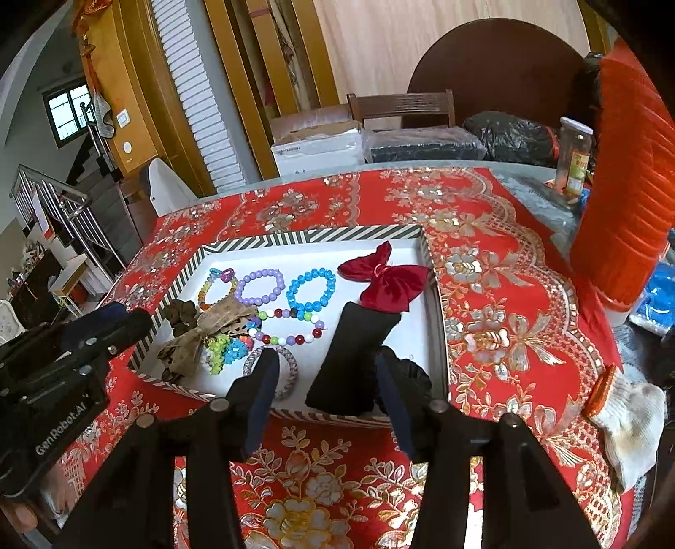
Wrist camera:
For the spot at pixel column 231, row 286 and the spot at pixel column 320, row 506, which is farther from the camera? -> The spot at pixel column 231, row 286.
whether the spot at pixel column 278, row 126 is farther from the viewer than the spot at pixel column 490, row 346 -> Yes.
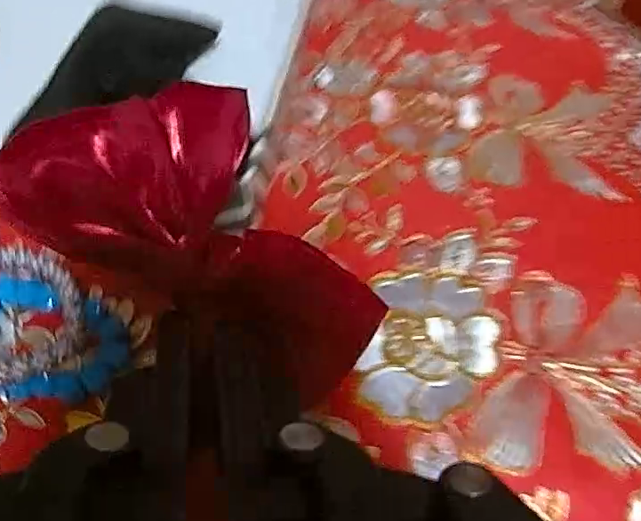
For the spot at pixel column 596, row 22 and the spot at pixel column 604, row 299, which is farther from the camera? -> The spot at pixel column 596, row 22.
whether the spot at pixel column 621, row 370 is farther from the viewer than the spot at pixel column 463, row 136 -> No.
